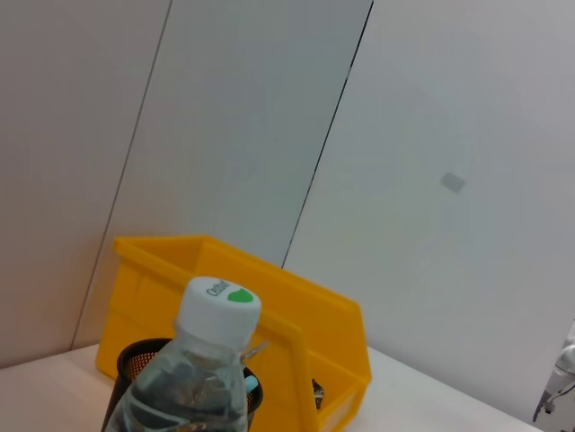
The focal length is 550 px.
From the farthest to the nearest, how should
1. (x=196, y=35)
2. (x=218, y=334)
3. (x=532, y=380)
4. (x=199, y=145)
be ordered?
(x=532, y=380) > (x=199, y=145) > (x=196, y=35) > (x=218, y=334)

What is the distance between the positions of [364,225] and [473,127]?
20.8 cm

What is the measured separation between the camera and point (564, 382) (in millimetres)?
1843

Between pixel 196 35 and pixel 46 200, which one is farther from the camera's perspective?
pixel 196 35

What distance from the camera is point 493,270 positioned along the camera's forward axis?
76.9 centimetres

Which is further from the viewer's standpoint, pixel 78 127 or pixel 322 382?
pixel 322 382

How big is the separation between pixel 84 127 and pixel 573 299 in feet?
2.116

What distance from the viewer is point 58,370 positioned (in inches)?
18.59

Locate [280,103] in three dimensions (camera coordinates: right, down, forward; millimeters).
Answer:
(-1, -144, 688)

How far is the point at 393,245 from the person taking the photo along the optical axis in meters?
0.820

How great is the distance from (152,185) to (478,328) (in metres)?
0.510

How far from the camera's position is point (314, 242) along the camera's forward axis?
0.867 meters

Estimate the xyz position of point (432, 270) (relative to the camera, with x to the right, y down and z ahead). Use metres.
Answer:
(0.220, 0.076, 0.800)

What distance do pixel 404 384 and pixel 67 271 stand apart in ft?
1.486

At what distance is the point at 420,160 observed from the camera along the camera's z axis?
31.54 inches

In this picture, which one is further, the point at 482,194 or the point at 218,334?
the point at 482,194

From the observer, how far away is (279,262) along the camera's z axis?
87.0 cm

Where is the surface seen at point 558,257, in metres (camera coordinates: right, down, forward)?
(0.370, 0.053, 0.739)

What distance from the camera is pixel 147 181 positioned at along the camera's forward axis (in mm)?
520

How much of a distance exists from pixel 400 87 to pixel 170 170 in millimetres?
415

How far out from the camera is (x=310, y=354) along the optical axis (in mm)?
530

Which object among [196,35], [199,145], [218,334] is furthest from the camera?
[199,145]

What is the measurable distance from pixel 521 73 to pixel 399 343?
41.8 cm
